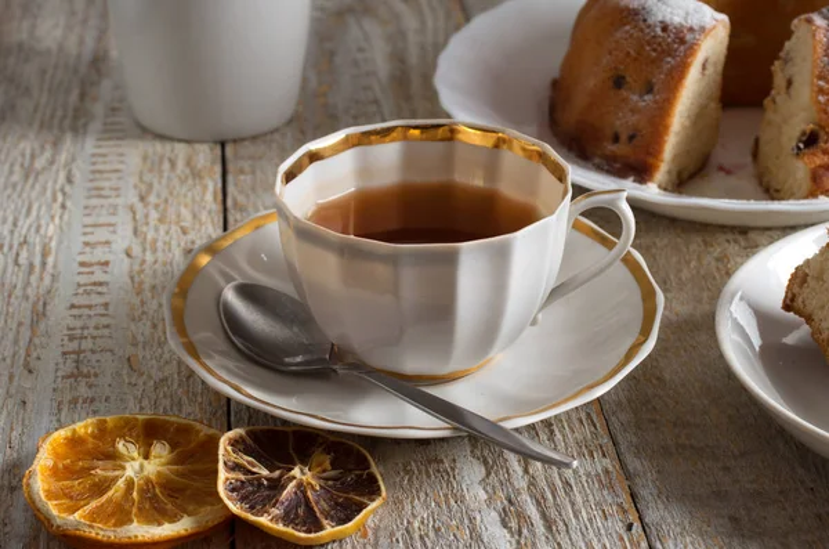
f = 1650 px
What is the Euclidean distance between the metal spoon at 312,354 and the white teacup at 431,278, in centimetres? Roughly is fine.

6 cm or so.

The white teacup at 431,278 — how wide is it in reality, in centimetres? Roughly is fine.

That'd be about 10 cm.

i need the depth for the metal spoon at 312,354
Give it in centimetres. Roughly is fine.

It's about 51 cm away.

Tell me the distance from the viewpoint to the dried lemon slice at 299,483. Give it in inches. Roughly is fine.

I'd say 18 in.

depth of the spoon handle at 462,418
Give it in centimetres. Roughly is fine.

Roughly 47 cm from the viewpoint.

